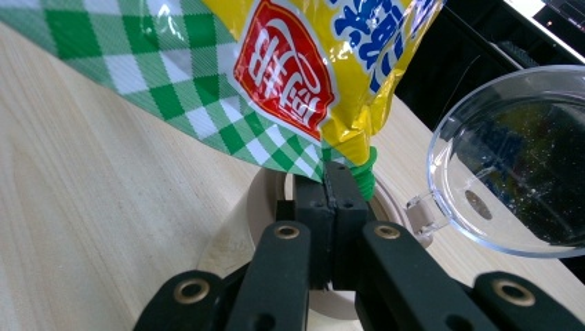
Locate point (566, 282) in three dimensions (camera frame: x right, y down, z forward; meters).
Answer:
(0.394, 0.168, 0.428)

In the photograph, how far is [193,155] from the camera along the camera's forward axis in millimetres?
228

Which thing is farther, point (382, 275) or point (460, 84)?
point (460, 84)

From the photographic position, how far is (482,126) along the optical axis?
0.466 ft

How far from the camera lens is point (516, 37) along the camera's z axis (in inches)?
55.46

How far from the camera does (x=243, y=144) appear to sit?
77 mm

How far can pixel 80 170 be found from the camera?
7.00 inches

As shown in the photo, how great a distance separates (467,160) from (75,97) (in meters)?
0.25

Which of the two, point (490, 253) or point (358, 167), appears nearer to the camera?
point (358, 167)

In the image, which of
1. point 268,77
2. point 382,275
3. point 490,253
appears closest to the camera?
point 382,275

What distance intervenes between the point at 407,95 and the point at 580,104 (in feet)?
6.37

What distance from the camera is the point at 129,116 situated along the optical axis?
0.22 m

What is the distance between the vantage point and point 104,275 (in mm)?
151

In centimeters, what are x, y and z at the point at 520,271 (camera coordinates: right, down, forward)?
(29.1, 13.4, 37.8)

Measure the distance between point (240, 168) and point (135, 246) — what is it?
0.10m

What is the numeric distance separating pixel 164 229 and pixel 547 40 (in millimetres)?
1738

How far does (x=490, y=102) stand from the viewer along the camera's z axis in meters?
0.14
